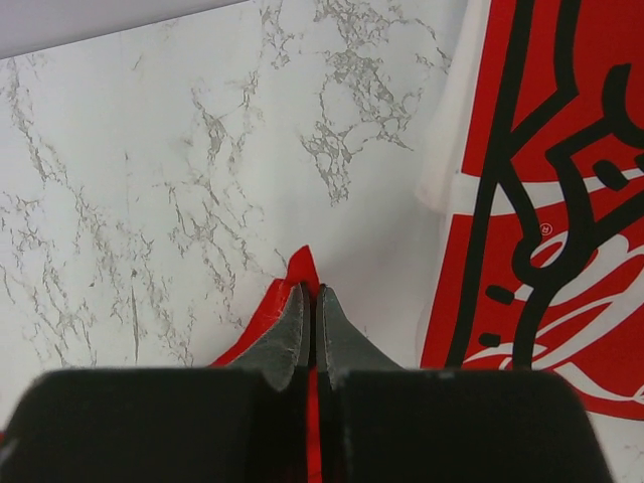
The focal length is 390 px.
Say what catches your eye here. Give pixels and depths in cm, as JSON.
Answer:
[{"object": "Coca-Cola shirt", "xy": [543, 201], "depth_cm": 16.4}]

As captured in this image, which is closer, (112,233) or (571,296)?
(571,296)

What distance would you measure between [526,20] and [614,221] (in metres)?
0.090

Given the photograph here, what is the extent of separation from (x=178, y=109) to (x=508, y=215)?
219 millimetres

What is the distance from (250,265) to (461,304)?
0.134m

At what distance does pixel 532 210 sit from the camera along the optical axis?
166 millimetres

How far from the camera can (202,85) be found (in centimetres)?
26.3

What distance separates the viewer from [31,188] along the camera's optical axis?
299 millimetres

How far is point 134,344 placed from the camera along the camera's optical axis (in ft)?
0.898

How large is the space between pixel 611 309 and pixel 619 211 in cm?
3.8

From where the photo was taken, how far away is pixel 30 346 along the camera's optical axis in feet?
0.975

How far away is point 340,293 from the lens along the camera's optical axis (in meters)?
0.238

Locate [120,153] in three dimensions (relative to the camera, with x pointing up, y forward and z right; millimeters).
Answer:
(64, 279, -143)

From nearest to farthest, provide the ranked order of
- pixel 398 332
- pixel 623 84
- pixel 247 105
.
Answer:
pixel 623 84 → pixel 398 332 → pixel 247 105

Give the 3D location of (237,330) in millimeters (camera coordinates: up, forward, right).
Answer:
(-57, 254, -53)

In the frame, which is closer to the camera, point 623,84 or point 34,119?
point 623,84

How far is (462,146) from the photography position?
0.177 m

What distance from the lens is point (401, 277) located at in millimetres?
229
